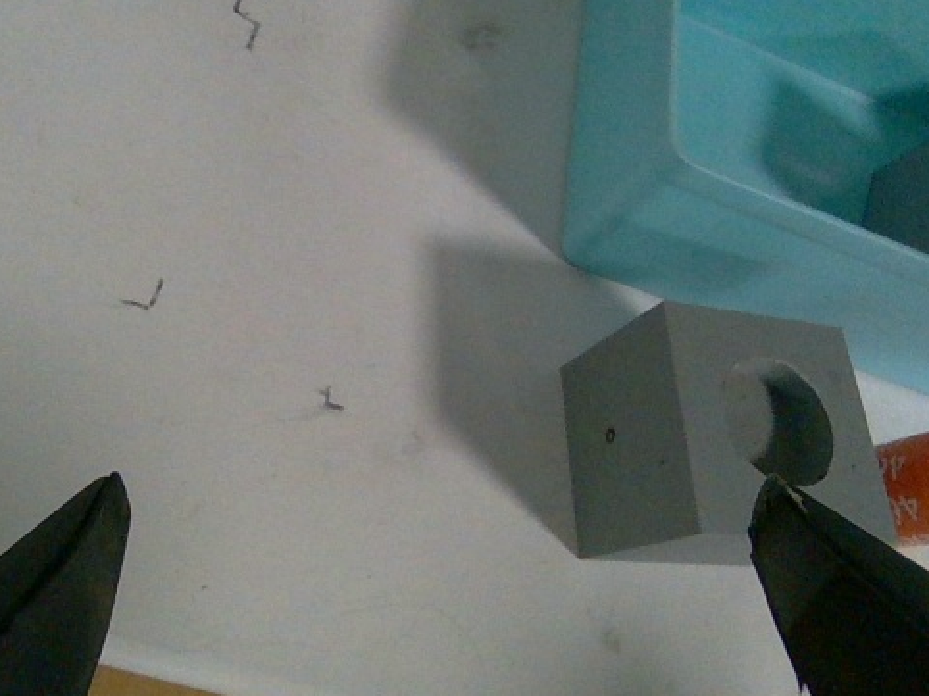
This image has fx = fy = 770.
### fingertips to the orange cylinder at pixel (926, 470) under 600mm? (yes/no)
Yes.

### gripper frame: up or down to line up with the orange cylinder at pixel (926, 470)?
Down.

